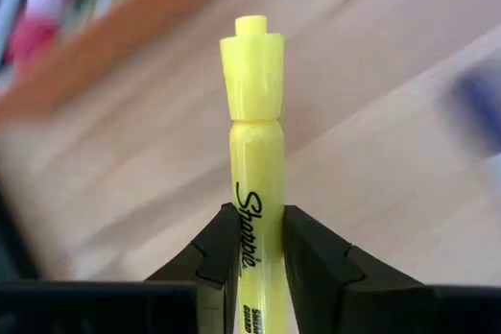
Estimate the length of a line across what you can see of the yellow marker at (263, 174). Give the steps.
Physical size ≈ 1.4 cm
Edges: (232, 175), (283, 174)
Size in pixels = √((283 - 232)² + (175 - 174)²) = 51 px
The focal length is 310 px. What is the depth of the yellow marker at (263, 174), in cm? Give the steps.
Distance = focal length · physical size / size in pixels = 310 · 1.4 / 51 = 8.5 cm
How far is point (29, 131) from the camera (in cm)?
19.4
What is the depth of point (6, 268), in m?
0.197
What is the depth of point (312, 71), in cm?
15.2
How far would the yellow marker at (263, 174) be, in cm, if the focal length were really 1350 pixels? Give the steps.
Distance = focal length · physical size / size in pixels = 1350 · 1.4 / 51 = 37.1 cm
